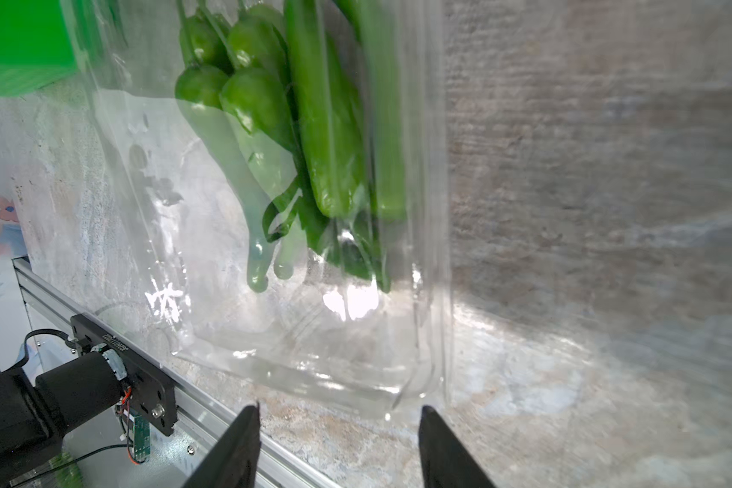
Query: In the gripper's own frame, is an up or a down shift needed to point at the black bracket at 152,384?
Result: down
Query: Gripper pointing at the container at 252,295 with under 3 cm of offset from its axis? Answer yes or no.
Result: no
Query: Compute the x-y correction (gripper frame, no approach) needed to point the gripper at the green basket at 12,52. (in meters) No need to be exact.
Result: left 0.20 m; up 0.11 m
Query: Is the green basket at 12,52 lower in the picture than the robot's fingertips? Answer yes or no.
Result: no
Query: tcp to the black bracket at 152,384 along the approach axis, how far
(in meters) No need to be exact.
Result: 0.15 m
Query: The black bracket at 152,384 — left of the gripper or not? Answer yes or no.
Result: yes
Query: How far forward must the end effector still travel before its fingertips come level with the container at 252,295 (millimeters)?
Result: 108 mm
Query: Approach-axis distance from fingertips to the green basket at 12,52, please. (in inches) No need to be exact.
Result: 5 in
